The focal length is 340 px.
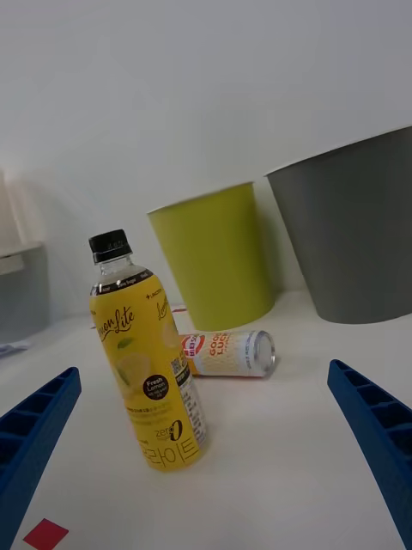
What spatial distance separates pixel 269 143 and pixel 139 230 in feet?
1.262

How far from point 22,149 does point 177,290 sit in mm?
604

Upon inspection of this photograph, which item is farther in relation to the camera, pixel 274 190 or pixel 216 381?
pixel 274 190

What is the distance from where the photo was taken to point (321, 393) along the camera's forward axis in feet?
1.089

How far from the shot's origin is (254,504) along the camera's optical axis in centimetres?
23.2

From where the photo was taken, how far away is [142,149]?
0.750m

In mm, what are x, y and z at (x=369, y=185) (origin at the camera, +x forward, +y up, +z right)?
(393, 106, 193)

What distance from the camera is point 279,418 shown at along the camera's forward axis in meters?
0.313

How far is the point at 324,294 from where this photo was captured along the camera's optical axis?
475 millimetres

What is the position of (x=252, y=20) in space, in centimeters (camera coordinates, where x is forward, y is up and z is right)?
(54.8, 42.0, 7.9)

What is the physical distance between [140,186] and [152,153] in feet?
0.276

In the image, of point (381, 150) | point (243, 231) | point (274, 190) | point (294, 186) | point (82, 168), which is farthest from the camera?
point (82, 168)

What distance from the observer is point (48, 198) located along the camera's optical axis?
965 mm

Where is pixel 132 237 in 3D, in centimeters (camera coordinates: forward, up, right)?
(85.7, 9.7, -18.4)

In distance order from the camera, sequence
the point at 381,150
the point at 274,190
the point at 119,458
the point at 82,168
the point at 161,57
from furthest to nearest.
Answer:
the point at 82,168 → the point at 161,57 → the point at 274,190 → the point at 381,150 → the point at 119,458

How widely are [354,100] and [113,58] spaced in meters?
0.501

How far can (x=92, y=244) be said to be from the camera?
27.4 centimetres

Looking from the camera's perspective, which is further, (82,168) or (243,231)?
(82,168)

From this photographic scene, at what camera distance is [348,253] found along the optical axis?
0.428m

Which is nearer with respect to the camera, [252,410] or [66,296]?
[252,410]

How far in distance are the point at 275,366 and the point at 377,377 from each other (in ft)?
0.381

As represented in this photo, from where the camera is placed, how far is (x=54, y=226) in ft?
3.256

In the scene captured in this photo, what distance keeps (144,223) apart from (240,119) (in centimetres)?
33.8
